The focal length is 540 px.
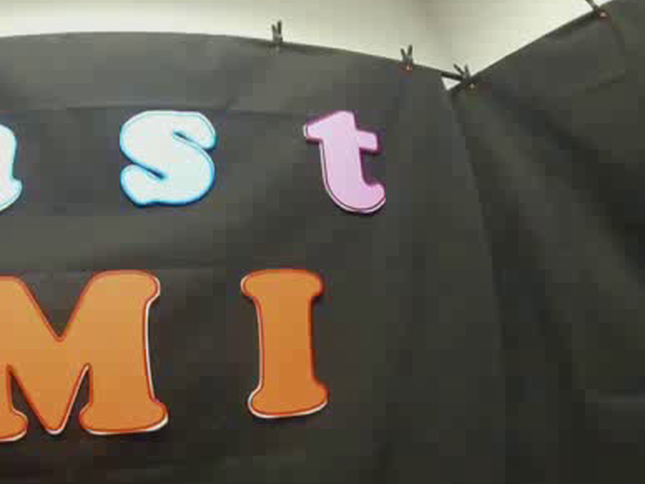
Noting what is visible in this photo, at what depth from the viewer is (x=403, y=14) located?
1.716 m

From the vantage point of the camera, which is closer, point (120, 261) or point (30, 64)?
point (120, 261)

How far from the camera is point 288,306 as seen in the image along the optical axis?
41.86 inches

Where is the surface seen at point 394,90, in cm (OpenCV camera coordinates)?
(20.7, -49.0, 145.9)

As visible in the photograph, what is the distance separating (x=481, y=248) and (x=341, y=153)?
0.424 metres

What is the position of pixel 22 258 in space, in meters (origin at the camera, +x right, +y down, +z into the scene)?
(-0.546, 0.008, 0.904)

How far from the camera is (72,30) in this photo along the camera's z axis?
1.191 m

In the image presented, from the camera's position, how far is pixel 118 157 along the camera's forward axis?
1.069 meters

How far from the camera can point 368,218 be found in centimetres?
123.5

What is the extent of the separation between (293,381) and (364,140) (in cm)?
69.3

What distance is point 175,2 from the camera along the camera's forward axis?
1352mm

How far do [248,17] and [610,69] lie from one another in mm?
934

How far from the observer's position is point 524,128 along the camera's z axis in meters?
1.326

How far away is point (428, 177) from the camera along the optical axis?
135.7 centimetres

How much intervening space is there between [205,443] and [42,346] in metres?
0.359

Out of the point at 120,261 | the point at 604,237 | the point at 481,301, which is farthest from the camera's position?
the point at 481,301

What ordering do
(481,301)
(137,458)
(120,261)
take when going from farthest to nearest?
(481,301) > (120,261) > (137,458)

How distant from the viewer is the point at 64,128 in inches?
41.59

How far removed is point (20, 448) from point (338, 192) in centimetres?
88.7

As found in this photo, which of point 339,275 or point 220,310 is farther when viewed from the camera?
point 339,275

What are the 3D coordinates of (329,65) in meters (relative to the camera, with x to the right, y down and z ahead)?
(0.036, -0.553, 1.412)

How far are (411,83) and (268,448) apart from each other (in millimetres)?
1173

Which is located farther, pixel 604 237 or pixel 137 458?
pixel 604 237
